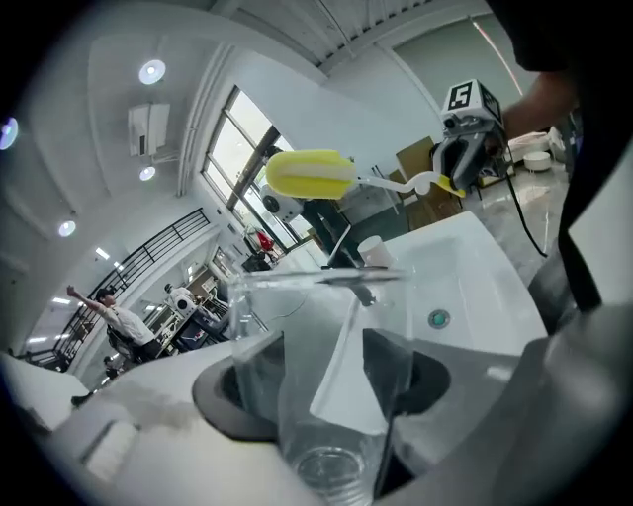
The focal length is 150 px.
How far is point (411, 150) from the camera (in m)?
1.691
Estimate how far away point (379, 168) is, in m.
2.103
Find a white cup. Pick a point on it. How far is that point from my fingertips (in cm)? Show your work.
Where the fingertips would meet: at (331, 325), depth ≈ 11.0 cm
White cup: at (372, 248), depth ≈ 42.0 cm
Forward = object depth - fingertip depth = 42.0 - 11.0 = 31.0 cm
Right of the fingertips ≈ 14.2 cm
Down from the fingertips ≈ -7.8 cm
Total distance = √(forward² + right² + down²) = √(31.0² + 14.2² + (-7.8)²) = 35.0 cm
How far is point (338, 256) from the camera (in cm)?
32.1
